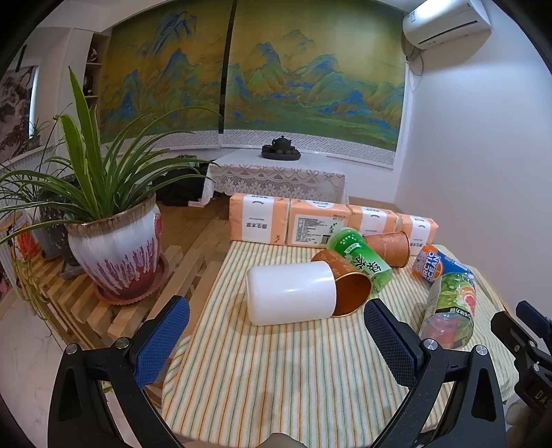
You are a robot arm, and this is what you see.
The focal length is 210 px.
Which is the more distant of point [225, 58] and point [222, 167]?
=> Point [225, 58].
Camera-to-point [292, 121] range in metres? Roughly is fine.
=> 1.5m.
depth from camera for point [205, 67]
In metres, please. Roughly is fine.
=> 1.3m.
